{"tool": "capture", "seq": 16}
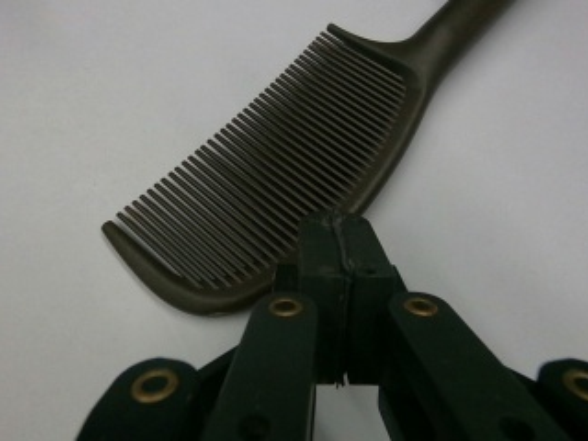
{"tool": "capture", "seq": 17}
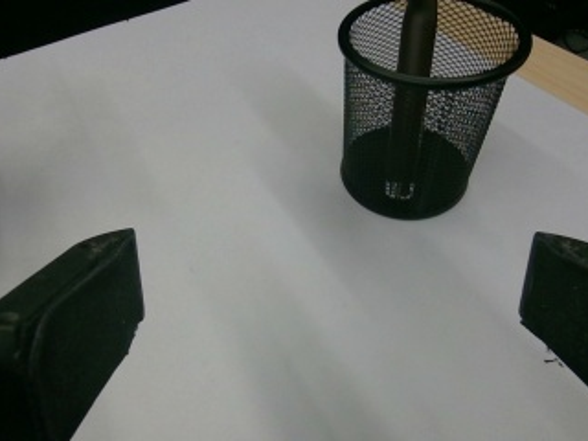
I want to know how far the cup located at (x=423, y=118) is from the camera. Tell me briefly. I'd say 185mm.
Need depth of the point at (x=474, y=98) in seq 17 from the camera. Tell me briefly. I'd estimate 176mm.
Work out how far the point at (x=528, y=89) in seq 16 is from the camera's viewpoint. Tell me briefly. It's roughly 145mm from the lens.
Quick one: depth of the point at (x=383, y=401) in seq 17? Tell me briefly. Roughly 182mm.
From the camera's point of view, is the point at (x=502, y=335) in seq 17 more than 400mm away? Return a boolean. False
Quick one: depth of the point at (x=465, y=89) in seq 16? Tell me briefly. It's roughly 144mm from the lens.
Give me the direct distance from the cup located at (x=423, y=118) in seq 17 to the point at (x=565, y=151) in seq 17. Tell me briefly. I'd say 150mm.
